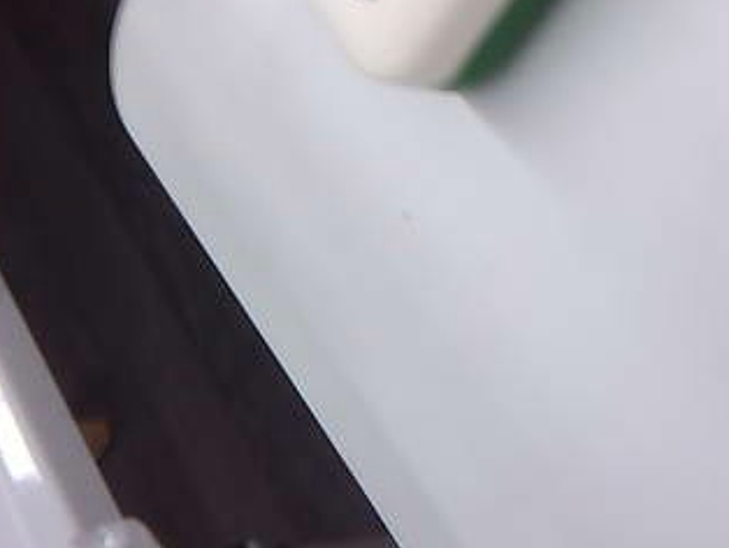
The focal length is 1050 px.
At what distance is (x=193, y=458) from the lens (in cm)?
154.5

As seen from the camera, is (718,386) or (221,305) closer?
(718,386)

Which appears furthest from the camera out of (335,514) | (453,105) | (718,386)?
(335,514)

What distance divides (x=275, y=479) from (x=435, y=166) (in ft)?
3.626

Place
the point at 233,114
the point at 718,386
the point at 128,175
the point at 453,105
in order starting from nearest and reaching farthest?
the point at 718,386
the point at 453,105
the point at 233,114
the point at 128,175

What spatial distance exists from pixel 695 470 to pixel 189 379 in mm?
1286

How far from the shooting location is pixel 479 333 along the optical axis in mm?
369

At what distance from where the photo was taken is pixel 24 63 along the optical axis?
1.856m

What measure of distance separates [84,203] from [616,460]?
150.7 centimetres

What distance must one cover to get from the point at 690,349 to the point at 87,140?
60.30 inches

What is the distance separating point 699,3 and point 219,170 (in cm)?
23.0

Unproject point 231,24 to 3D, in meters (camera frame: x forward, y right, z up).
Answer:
(0.456, -0.059, 0.110)

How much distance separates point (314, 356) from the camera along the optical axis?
1.400 feet

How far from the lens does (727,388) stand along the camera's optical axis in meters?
0.309

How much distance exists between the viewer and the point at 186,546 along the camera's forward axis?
1557 mm

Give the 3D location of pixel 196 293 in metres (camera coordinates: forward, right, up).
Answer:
(1.534, -0.243, -0.028)

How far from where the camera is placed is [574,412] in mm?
344

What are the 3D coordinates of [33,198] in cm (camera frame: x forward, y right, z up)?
(183.6, -57.7, 13.2)

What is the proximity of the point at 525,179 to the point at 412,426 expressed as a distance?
4.02 inches

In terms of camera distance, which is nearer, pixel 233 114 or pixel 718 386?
pixel 718 386

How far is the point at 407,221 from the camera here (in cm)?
38.9

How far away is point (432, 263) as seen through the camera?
381mm

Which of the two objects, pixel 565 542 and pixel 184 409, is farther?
pixel 184 409
